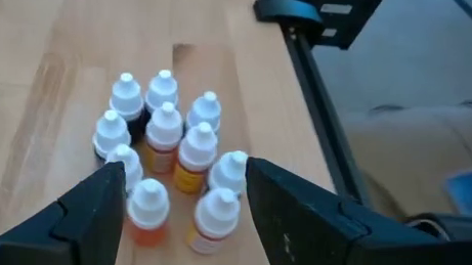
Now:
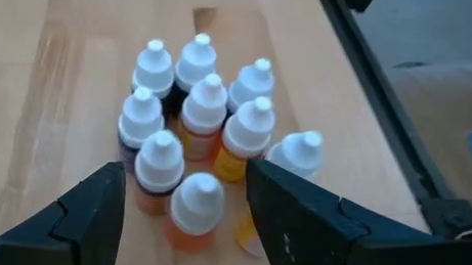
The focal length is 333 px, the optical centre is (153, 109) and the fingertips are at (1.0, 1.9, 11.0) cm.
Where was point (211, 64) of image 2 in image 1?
[173, 94]
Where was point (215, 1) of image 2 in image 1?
[193, 38]
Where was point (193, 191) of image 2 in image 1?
[142, 192]
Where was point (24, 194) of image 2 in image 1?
[13, 194]
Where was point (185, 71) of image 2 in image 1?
[153, 98]
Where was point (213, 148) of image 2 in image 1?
[172, 163]
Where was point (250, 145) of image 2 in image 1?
[197, 161]
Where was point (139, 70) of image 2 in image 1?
[113, 95]
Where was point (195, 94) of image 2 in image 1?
[154, 117]
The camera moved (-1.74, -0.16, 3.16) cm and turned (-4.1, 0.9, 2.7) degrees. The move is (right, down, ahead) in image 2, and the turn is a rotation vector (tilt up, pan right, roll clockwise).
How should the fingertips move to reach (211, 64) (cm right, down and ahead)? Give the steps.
In image 1: (173, 94)
Lens distortion: small
With the camera's turn undone = (173, 94) rotated by (4.1, -0.9, -2.7) degrees = (167, 69)
Shift in x = 167 - 211 = -44 px
Pixels from centre = 167 - 153 = 14 px
Depth = (focal length * move right - pixels from centre * move ahead) / shift = (333 * (-1.74) - 14 * 3.16) / (-44) = (-579.42 - 44.24) / (-44) = -623.66 / (-44) = 14.2 cm
Right of the camera = (x - centre x) * depth / focal length = (211 - 153) * 14.2 / 333 = 2.5 cm
Down from the camera = (y - centre y) * depth / focal length = (64 - 109) * 14.2 / 333 = -1.9 cm
From the fingertips = (right, down, depth) - fingertips = (2.5, -1.9, 14.2) - (1.0, 1.9, 11.0) = (1.5, -3.8, 3.2) cm
Would the fingertips close on that exact spot? no
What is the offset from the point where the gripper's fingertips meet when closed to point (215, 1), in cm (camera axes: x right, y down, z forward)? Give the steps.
In image 1: (193, 38)
Lens distortion: small
With the camera's turn undone = (193, 38) rotated by (4.1, -0.9, -2.7) degrees = (184, 11)
Shift in x = 184 - 215 = -31 px
Pixels from centre = 184 - 153 = 31 px
Depth = (focal length * move right - pixels from centre * move ahead) / shift = (333 * (-1.74) - 31 * 3.16) / (-31) = (-579.42 - 97.96) / (-31) = -677.38 / (-31) = 21.9 cm
Right of the camera = (x - centre x) * depth / focal length = (215 - 153) * 21.9 / 333 = 4.1 cm
Down from the camera = (y - centre y) * depth / focal length = (1 - 109) * 21.9 / 333 = -7.1 cm
From the fingertips = (right, down, depth) - fingertips = (4.1, -7.1, 21.9) - (1.0, 1.9, 11.0) = (3.1, -9.0, 10.9) cm
Would the fingertips close on that exact spot? no
